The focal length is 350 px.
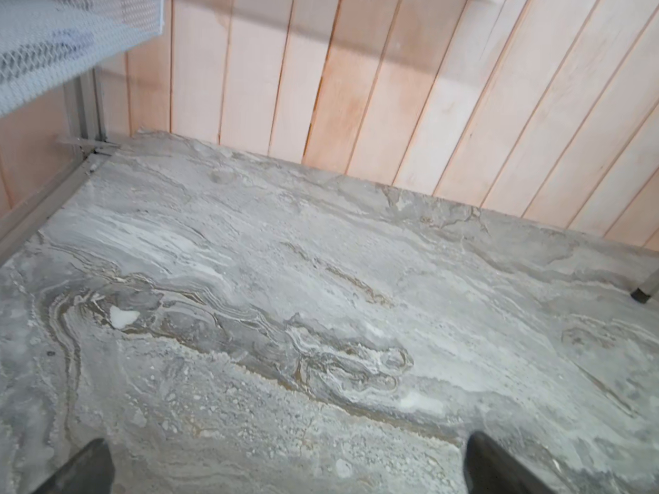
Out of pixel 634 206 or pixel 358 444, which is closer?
pixel 358 444

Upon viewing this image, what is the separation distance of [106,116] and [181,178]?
0.160 m

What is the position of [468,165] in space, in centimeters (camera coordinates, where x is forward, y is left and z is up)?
(53.2, -19.3, 10.7)

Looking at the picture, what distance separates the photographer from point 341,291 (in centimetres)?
33.1

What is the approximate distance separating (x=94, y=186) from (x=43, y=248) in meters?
0.098

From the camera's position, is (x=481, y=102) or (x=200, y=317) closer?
(x=200, y=317)

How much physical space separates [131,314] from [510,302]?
0.367 metres

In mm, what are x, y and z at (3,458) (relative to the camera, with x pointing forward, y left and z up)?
(160, 166, -101)

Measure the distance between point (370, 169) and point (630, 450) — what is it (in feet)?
1.237

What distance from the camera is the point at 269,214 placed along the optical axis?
0.391m

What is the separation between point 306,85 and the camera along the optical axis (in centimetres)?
45.5

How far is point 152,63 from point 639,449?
0.596 meters

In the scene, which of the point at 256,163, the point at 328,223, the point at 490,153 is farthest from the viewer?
the point at 490,153

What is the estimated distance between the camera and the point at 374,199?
0.484m

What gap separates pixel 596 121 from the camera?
1.682 ft

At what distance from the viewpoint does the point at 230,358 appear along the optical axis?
0.246 m

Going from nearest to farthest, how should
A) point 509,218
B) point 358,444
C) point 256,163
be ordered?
1. point 358,444
2. point 256,163
3. point 509,218

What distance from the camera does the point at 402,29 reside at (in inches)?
17.05

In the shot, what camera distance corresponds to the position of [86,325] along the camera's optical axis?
0.228m

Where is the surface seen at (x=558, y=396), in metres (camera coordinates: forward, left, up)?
(0.316, -0.187, -0.116)

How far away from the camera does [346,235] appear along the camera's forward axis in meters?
0.403

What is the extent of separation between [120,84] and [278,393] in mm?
419

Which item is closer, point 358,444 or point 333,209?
point 358,444
